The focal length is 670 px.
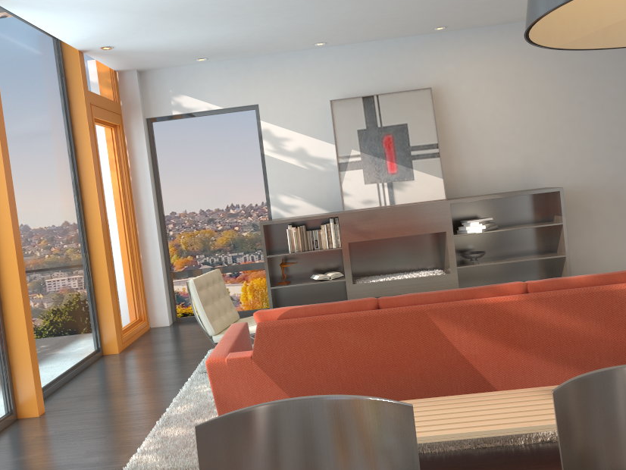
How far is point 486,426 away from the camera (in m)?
2.93

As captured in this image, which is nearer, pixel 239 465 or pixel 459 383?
pixel 239 465

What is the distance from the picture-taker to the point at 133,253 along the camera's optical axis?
26.3 ft

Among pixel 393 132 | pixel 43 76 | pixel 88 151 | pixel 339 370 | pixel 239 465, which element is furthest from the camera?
pixel 393 132

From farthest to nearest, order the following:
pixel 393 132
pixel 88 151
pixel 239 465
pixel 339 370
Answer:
pixel 393 132, pixel 88 151, pixel 339 370, pixel 239 465

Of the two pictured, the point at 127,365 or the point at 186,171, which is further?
the point at 186,171

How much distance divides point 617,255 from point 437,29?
3468 millimetres

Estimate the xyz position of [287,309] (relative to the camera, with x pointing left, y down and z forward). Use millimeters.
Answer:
(134, 392, 3531)

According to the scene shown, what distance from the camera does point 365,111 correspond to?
8.00 meters

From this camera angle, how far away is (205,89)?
8.18 meters

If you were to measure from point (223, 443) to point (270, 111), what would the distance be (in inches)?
275

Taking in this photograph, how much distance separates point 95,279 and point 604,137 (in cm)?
608

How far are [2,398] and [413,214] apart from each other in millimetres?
4563

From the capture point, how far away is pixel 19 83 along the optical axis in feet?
18.8

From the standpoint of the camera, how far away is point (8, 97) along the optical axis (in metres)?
5.51

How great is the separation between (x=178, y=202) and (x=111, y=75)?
171 centimetres

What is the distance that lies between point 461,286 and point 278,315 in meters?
5.02

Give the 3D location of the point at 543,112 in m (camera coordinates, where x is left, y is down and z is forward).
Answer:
(-2.75, -1.46, 8.13)

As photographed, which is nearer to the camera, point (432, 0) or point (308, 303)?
point (432, 0)

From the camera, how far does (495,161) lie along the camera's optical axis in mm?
8173

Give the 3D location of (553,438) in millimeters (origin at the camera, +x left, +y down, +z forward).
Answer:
(-1256, 1064, 3564)

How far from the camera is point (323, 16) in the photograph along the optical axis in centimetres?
665

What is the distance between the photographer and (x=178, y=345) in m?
7.04
